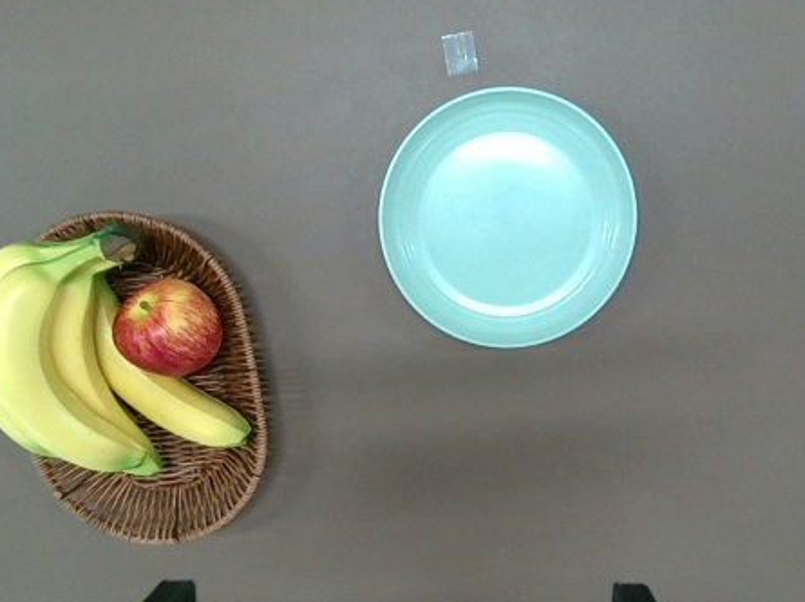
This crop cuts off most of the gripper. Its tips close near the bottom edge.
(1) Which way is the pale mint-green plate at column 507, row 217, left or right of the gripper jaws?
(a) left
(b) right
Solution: b
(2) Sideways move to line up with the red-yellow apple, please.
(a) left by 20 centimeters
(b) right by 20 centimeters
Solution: a
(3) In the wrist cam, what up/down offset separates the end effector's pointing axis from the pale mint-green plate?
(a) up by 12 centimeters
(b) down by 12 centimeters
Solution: a
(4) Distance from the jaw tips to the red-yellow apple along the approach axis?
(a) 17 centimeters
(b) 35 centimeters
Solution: b
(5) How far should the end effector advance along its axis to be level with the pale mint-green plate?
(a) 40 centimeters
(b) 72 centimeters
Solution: a
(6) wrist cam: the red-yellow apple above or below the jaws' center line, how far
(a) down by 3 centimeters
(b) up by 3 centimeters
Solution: b
